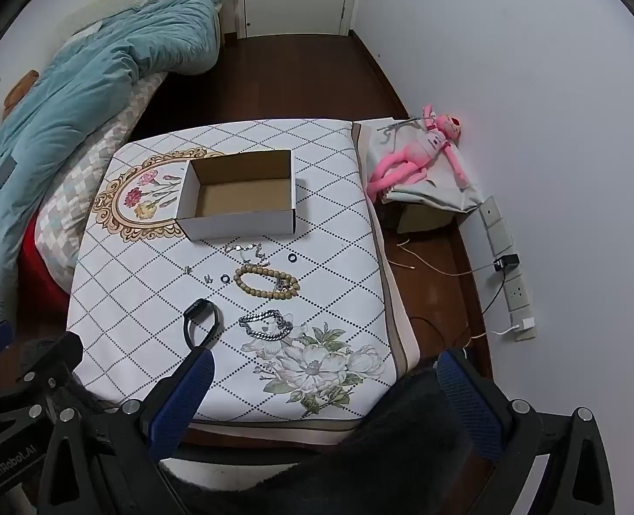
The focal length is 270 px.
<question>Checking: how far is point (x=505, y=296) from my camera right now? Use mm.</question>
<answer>About 643 mm</answer>
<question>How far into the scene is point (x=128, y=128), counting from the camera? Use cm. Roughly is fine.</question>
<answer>About 56 cm</answer>
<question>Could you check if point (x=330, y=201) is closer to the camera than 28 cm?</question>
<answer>No</answer>
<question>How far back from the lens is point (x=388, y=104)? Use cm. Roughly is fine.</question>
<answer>About 127 cm</answer>
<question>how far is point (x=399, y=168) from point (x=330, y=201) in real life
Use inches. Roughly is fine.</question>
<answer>About 19 in</answer>
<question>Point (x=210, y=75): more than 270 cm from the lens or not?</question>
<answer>No</answer>
